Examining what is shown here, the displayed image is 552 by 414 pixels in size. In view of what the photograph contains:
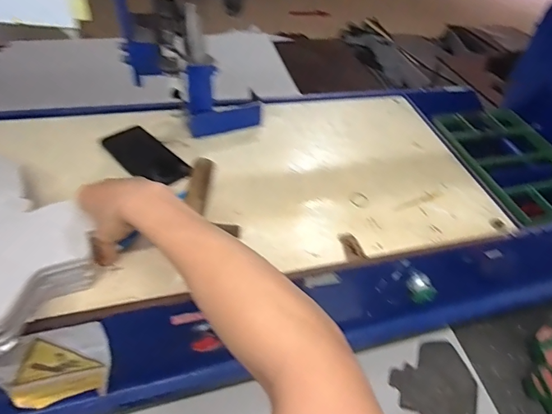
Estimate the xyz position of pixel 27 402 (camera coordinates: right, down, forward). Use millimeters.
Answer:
(-316, 250, 564)

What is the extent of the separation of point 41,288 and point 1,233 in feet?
0.317

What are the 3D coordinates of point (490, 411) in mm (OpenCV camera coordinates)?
(387, 368, 703)

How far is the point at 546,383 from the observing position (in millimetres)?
696

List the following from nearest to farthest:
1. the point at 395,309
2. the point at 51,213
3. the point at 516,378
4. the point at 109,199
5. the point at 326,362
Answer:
the point at 326,362 → the point at 109,199 → the point at 51,213 → the point at 395,309 → the point at 516,378

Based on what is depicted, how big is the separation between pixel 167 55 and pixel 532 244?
2.220 feet

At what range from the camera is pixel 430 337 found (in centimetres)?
78.5

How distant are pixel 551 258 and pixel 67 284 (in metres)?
0.758

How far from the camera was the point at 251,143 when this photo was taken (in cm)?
73.4

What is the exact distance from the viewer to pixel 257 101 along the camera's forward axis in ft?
2.522

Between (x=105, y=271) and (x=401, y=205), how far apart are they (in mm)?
443

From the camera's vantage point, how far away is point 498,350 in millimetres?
764

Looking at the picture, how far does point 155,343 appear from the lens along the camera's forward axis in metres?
0.614

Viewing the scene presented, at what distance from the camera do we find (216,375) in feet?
2.114

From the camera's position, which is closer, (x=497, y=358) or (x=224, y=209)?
(x=224, y=209)

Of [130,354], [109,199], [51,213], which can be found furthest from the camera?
[130,354]

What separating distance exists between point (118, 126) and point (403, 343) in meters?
0.665

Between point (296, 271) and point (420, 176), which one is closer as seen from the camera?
point (296, 271)

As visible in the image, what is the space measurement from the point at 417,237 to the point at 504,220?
15.4 cm

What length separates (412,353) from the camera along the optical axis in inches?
30.05

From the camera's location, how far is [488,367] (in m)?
0.751

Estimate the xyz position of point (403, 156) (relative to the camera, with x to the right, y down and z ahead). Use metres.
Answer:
(0.239, -0.094, 0.734)

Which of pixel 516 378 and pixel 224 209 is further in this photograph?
pixel 516 378
